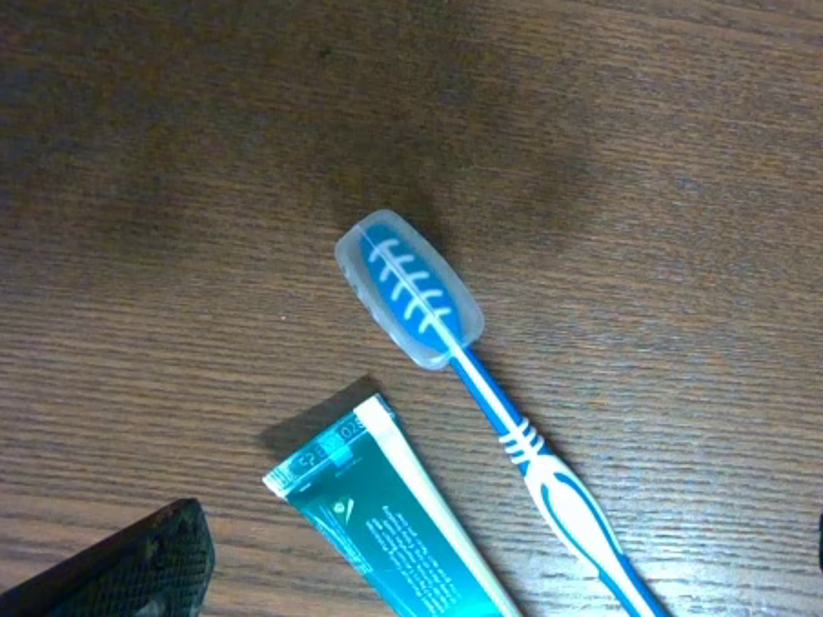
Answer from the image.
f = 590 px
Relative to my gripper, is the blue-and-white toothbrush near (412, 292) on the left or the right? left
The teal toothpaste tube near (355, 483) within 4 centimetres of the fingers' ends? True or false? false
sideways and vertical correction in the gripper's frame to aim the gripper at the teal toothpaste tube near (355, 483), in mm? 34 left; 27 down
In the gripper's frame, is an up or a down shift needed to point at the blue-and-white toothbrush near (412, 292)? up
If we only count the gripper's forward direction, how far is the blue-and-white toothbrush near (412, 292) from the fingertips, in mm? 47
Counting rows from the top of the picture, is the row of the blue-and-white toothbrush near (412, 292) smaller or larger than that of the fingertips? smaller
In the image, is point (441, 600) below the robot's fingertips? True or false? true
